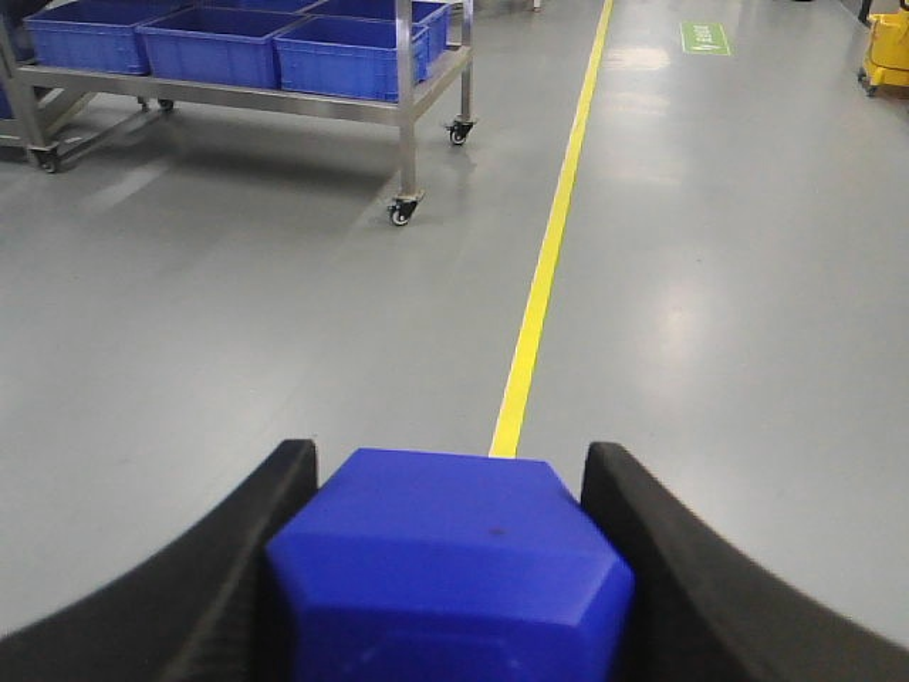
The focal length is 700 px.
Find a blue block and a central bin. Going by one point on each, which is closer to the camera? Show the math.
Blue block: at (428, 567), depth ~ 8.6 cm
Central bin: at (203, 43), depth ~ 220.5 cm
Comparison: 8.6 < 220.5
Closer: blue block
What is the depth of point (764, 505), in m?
1.395
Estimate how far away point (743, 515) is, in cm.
137.5
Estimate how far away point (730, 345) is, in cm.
180.6
